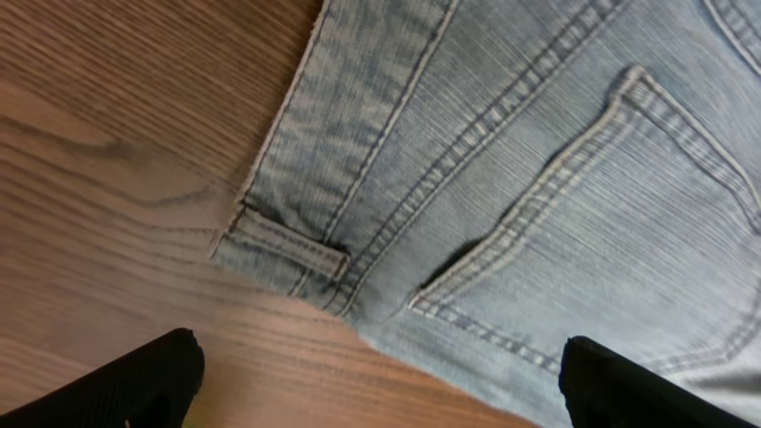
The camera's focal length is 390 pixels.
> Which way is the denim near [497, 202] from the gripper, left or right? Tell me briefly.
Should be right.
> If I'm looking through this camera, how far away is the denim near [497, 202]? Answer in a sentence.
I'd estimate 7.2 inches.
